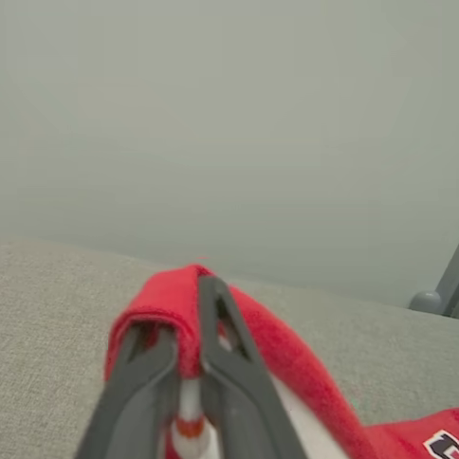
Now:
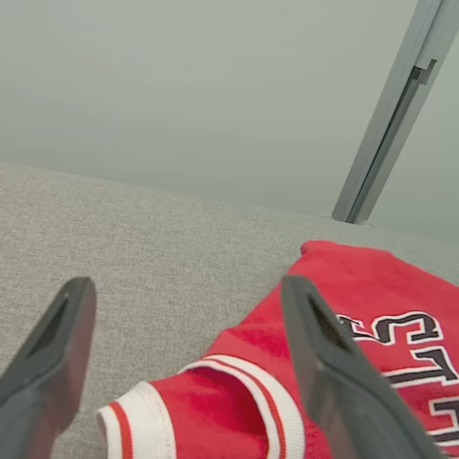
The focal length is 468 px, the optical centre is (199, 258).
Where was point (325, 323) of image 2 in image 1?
on the gripper
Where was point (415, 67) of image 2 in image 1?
out of view
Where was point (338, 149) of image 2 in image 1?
[445, 220]
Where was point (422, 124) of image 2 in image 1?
out of view
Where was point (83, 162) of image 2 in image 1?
[165, 230]
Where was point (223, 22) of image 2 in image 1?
[321, 88]
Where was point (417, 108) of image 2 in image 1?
out of view
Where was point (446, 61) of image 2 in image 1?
out of view
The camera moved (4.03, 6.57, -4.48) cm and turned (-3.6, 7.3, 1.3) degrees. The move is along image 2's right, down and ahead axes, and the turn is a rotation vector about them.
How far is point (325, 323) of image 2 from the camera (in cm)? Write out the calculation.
In image 1: it moves with the camera, so can't triangulate
Depth by eye ≈ 9.0 cm
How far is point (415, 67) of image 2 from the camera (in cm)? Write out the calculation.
In image 1: out of view, so can't triangulate
Depth by eye ≈ 64.8 cm
